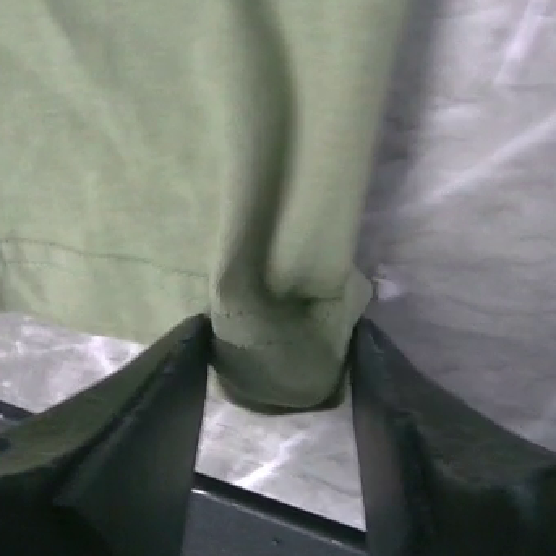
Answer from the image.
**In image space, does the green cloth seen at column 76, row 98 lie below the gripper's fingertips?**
No.

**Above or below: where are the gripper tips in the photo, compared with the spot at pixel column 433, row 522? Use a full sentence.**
In the photo, the gripper tips are above the spot at pixel column 433, row 522.

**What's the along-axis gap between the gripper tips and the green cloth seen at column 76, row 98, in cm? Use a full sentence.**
To be level with the green cloth seen at column 76, row 98, the gripper must still advance 4.4 centimeters.

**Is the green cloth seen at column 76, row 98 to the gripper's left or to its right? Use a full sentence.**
From the hand's current position, the green cloth seen at column 76, row 98 is to the left.

